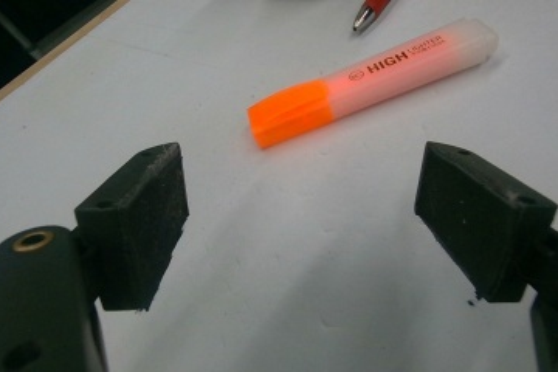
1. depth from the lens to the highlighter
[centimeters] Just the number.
15.3
